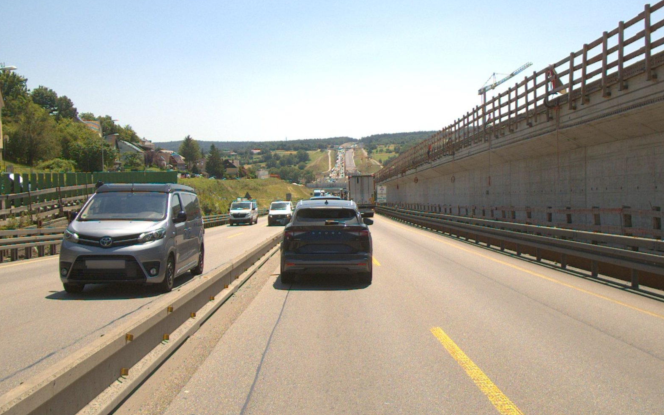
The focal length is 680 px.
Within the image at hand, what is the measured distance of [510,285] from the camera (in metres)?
12.8

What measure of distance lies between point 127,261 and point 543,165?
2094cm

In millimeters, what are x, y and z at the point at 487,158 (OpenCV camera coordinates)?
(8432, -2551, 36849)

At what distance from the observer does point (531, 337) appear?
791 cm

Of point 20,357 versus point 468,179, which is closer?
point 20,357

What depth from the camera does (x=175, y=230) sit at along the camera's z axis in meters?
13.1

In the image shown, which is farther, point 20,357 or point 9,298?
point 9,298

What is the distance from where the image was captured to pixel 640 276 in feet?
43.3

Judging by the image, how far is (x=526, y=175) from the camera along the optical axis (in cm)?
3157

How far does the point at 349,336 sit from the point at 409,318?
4.85 feet

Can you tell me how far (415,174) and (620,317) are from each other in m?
56.4

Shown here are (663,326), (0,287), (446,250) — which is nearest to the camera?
(663,326)

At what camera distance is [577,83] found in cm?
2205

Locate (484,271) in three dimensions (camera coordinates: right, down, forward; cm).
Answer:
(353, 140, 1575)

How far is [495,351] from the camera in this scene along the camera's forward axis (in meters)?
7.24

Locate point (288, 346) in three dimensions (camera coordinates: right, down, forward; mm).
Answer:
(-476, 1436, 7420)

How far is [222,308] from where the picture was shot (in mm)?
10345

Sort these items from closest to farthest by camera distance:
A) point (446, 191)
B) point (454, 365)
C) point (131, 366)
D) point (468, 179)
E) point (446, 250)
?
point (131, 366)
point (454, 365)
point (446, 250)
point (468, 179)
point (446, 191)

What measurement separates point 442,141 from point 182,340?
135 feet

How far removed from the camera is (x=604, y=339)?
787cm

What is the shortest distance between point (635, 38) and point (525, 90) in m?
9.18

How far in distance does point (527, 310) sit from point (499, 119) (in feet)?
73.8

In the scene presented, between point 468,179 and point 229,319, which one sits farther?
point 468,179
